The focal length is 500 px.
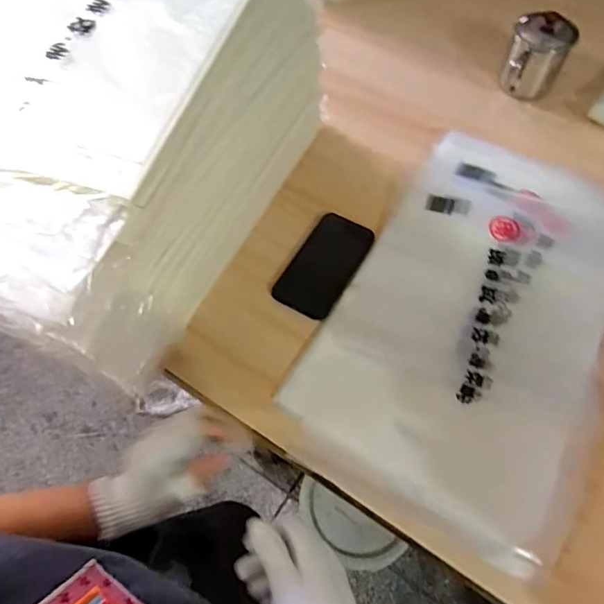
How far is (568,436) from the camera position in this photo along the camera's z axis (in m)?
0.525

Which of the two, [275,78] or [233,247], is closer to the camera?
[275,78]

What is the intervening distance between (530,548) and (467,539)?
6.0 cm

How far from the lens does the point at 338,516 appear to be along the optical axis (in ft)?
3.560

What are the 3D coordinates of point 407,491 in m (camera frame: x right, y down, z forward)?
(0.109, 0.195, 0.518)

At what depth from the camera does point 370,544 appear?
3.399 ft

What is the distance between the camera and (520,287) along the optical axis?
618mm

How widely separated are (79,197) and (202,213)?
0.177 meters

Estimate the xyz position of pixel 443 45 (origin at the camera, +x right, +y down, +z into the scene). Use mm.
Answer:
(238, -432, 843)

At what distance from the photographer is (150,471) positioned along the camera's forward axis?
17.50 inches

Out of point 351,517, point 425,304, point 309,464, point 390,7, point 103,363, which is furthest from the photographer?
point 351,517

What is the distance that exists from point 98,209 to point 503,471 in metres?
0.455

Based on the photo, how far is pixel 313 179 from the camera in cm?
70.7

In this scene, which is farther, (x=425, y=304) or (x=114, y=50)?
(x=425, y=304)

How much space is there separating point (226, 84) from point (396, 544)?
931mm

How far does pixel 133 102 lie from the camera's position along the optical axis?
0.390 meters

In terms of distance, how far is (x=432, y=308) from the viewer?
60.6cm

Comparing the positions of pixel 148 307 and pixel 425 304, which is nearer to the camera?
pixel 148 307

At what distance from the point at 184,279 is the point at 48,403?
3.680 feet

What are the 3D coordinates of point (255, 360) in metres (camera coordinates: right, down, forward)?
(-0.055, 0.070, 0.592)

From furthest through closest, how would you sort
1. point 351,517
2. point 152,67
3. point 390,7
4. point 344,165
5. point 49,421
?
point 49,421 > point 351,517 > point 390,7 > point 344,165 > point 152,67

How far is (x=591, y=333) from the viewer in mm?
580

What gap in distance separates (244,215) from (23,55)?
10.79 inches
